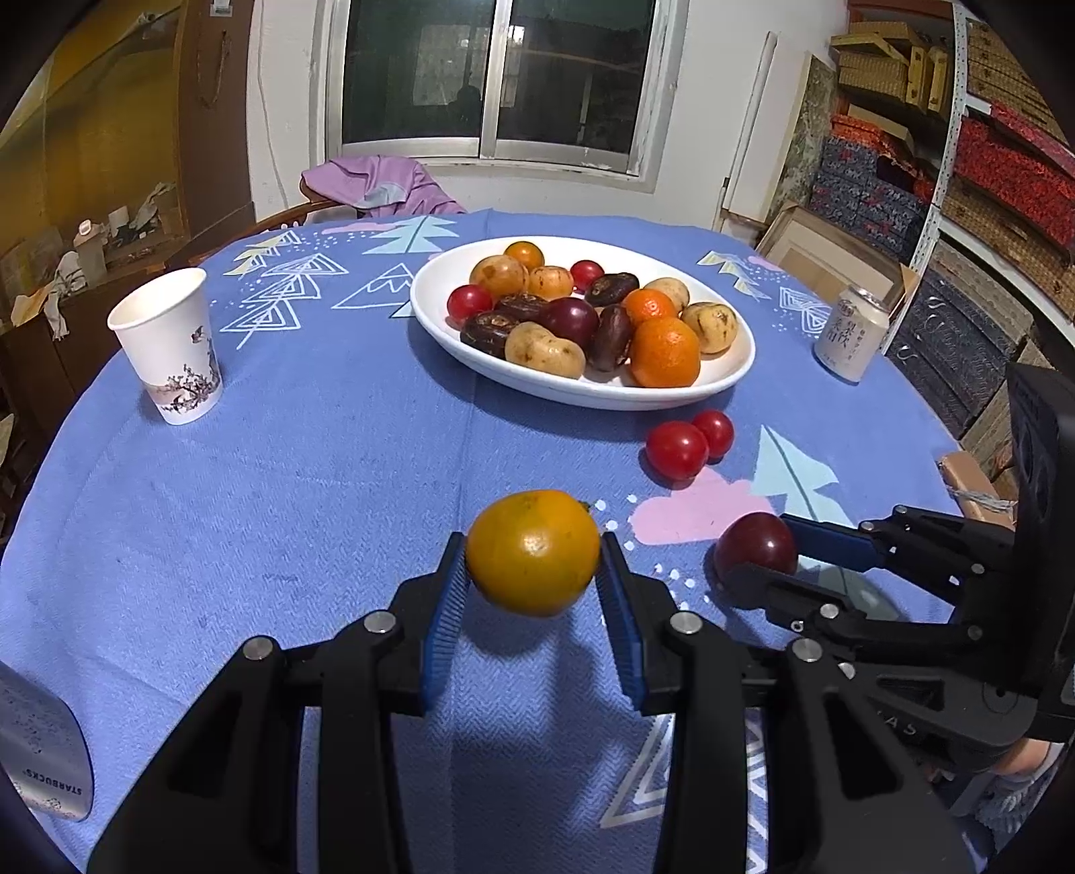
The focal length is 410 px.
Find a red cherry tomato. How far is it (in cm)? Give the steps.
Location: (677, 450)
Opposite edges: (655, 427), (698, 471)
Size in the image = sqrt((698 - 655)^2 + (471 - 427)^2) = 62 px
True size: about 3.1 cm
Distance from the camera = focal length * true size / size in the image = 410 * 3.1 / 62 = 20.5 cm
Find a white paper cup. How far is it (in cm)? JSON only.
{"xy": [181, 371], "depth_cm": 17.8}
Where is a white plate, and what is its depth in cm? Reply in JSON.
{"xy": [449, 271], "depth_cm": 31.5}
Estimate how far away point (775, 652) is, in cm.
6.7
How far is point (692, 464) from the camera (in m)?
0.20
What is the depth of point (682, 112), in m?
1.01
